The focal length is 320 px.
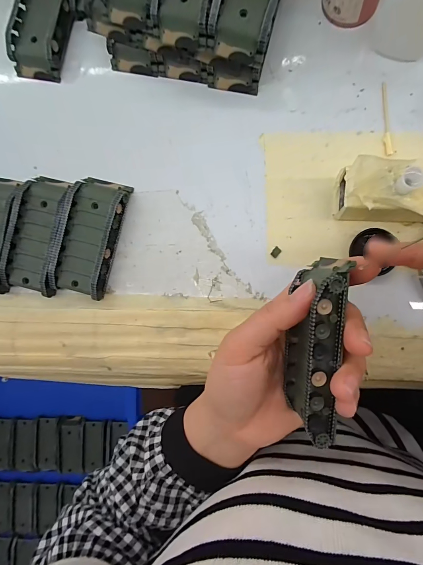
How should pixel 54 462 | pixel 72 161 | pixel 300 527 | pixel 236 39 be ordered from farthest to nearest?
pixel 54 462 > pixel 72 161 > pixel 236 39 > pixel 300 527

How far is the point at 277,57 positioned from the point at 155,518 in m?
0.384

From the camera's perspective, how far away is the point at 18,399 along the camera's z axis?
674 mm

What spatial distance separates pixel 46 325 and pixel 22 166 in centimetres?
14.4

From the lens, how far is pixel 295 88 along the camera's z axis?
26.2cm

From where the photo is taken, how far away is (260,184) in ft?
0.856

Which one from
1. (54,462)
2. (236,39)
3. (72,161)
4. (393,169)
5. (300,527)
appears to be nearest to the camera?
(300,527)

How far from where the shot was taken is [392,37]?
0.767 feet

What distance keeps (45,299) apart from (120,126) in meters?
0.166

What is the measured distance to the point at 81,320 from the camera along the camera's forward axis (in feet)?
0.901

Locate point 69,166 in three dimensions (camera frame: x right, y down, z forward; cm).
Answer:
(-12.5, -10.2, 29.9)

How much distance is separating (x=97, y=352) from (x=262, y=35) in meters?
0.272

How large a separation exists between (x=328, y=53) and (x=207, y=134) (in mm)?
118

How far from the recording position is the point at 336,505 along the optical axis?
0.177 metres

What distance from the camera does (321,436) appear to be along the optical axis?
160 millimetres

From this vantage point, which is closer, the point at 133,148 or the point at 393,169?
the point at 393,169

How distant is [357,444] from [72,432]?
0.510 m

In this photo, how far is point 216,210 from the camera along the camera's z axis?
0.266 meters

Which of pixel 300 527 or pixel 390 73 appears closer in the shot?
pixel 300 527

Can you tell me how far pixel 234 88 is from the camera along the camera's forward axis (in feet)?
0.887

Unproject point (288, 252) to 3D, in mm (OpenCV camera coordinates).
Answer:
(63, -24, 251)

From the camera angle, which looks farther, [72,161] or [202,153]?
[72,161]

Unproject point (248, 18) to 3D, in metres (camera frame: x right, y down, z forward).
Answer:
(0.028, -0.189, 0.235)
